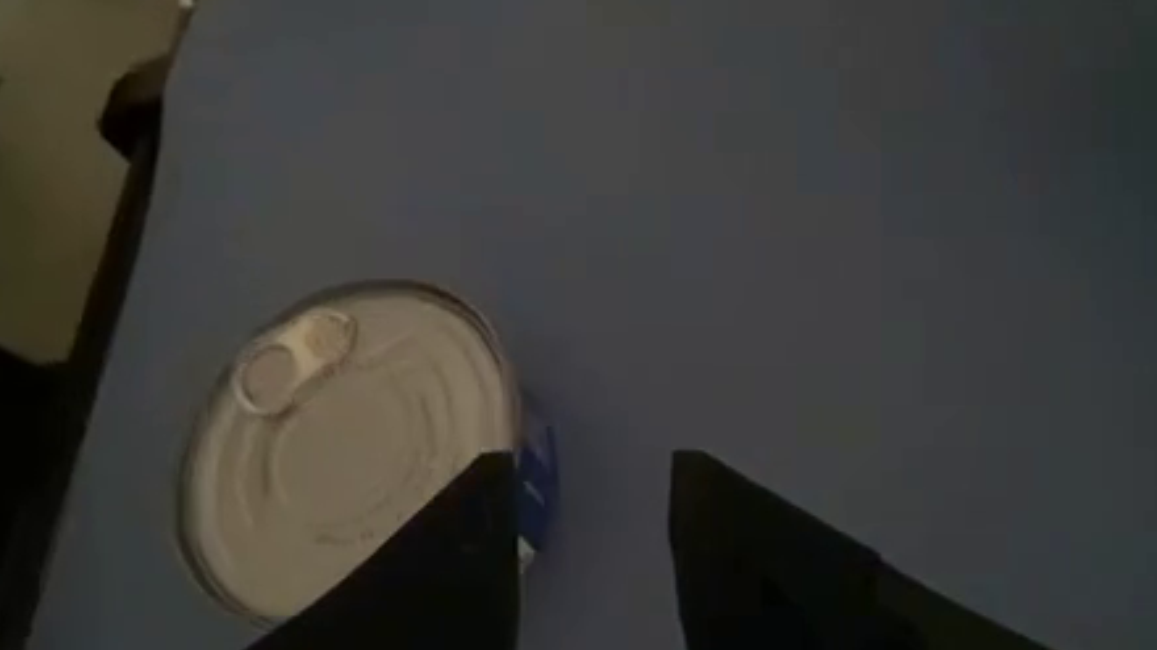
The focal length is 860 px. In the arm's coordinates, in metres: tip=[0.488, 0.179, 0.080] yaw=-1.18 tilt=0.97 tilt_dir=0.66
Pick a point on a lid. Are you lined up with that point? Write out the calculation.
Lid: at (364, 398)
Where the gripper would land if it went straight down: (703, 632)
Gap right in the picture: about -0.066 m
Gap up in the picture: about 0.051 m
Picture right, in the arm's axes = (cos(yaw), sin(yaw)) = (cos(-1.18), sin(-1.18)) = (0.381, -0.925)
Picture up, in the arm's axes = (-sin(yaw), cos(yaw)) = (0.925, 0.381)
Move = gap right * picture right + gap up * picture up = -0.066 * (0.381, -0.925) + 0.051 * (0.925, 0.381) = (0.022, 0.080) m
Target = tip + move = (0.488, 0.179) + (0.022, 0.080) = (0.510, 0.259) m
Length of the move = sqrt(0.022^2 + 0.080^2) = 0.083 m
Lined up (within 0.02 m)? 0.083 >= 0.02, so no
